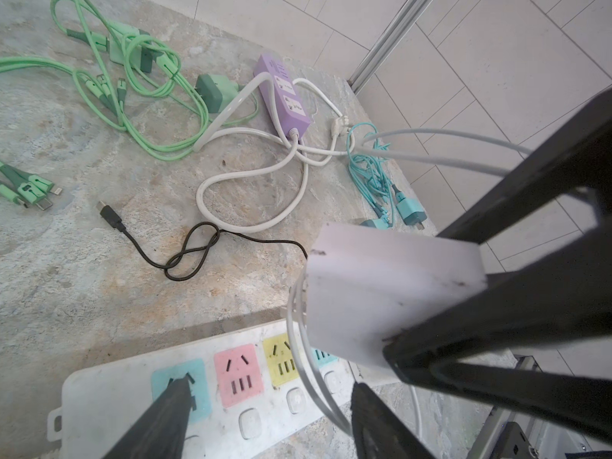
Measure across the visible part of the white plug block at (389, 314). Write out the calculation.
Actual size ≈ 4.9 cm
Endpoints: (380, 370), (404, 232)
Size in pixels = √((404 − 380)² + (370 − 232)²) = 140 px
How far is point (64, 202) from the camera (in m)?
0.211
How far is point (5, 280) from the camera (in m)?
0.172
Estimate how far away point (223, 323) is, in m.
0.233
